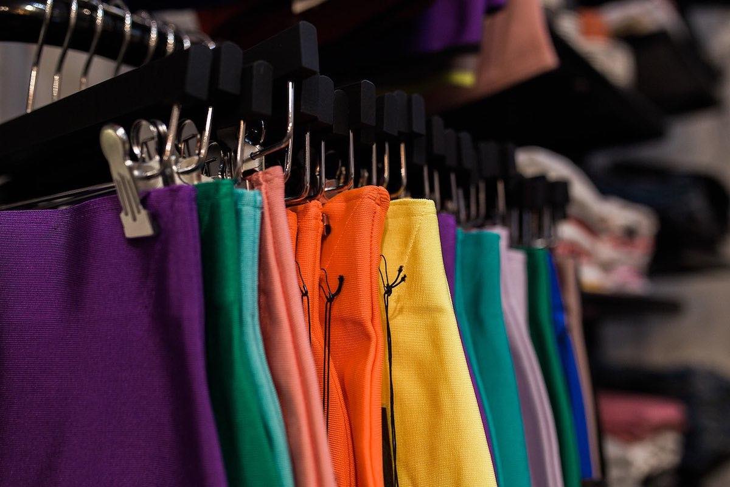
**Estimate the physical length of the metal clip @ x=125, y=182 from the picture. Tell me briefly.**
close to 2.6 in

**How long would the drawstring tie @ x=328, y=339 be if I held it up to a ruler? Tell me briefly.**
Somewhere around 4.0 in.

